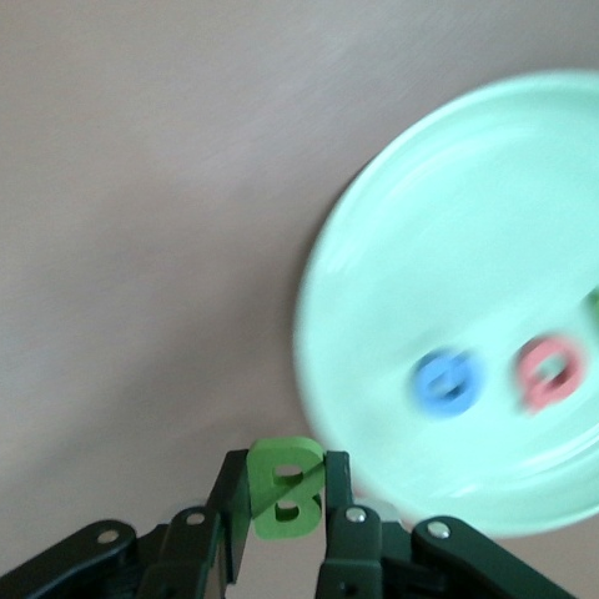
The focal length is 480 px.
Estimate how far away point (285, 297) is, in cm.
21.5
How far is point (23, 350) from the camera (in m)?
0.21
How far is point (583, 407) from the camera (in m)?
0.23
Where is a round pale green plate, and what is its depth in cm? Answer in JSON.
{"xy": [517, 200], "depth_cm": 21.0}
